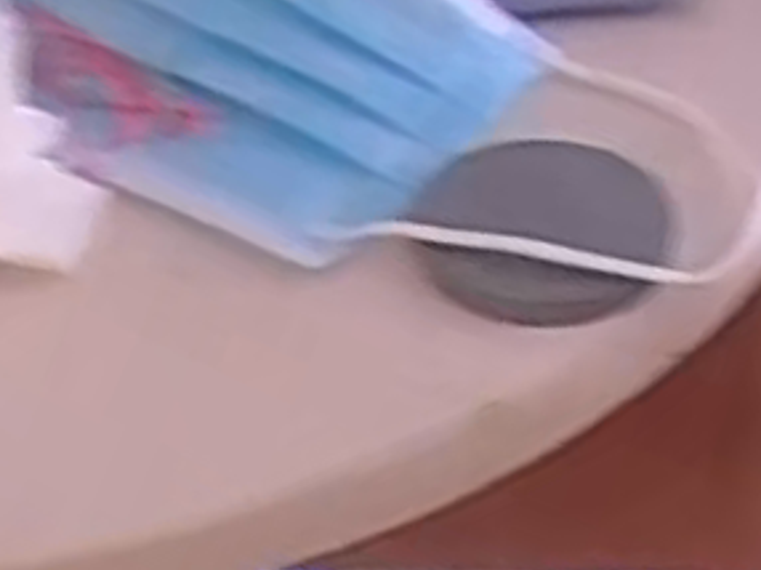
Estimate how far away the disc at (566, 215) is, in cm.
29.5
